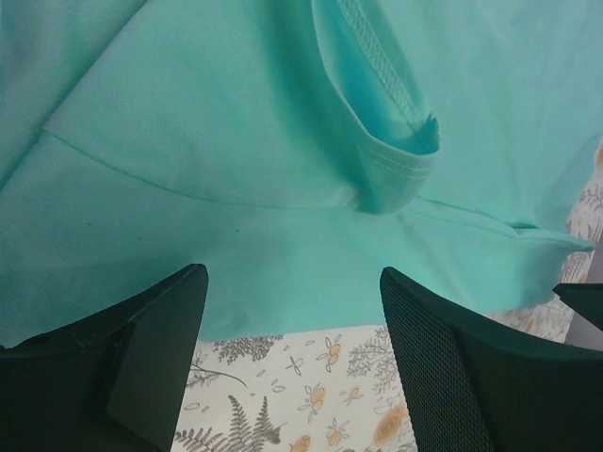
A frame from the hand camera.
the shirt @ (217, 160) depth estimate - 16.7 cm.
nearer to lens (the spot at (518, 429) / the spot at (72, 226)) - The spot at (518, 429).
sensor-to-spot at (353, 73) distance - 17.3 cm.
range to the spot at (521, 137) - 32.9 cm.
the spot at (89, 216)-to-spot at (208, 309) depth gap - 4.6 cm.
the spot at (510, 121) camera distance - 30.9 cm.
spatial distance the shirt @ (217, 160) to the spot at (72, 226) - 6.4 cm.
